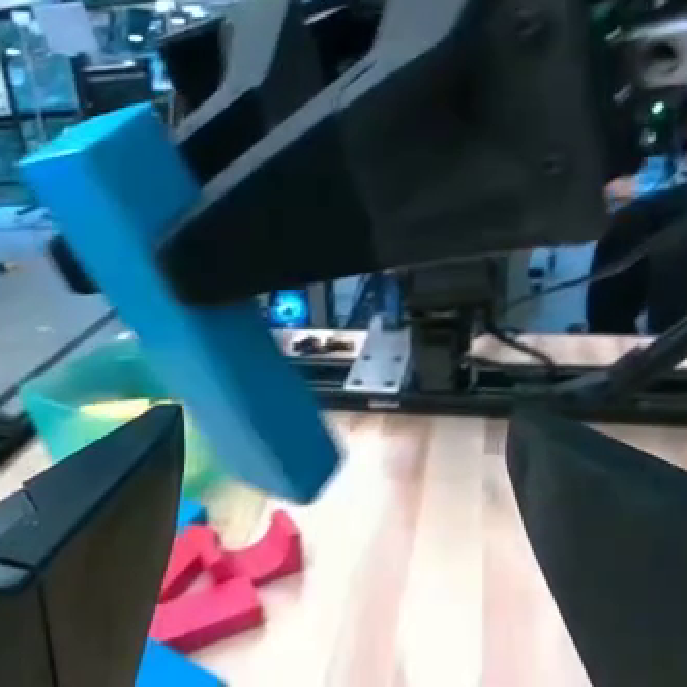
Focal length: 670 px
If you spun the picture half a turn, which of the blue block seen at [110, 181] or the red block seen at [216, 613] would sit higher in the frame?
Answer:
The red block.
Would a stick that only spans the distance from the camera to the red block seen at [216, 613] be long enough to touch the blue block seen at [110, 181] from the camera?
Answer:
Yes.
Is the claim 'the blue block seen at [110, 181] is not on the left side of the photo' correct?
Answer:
No.
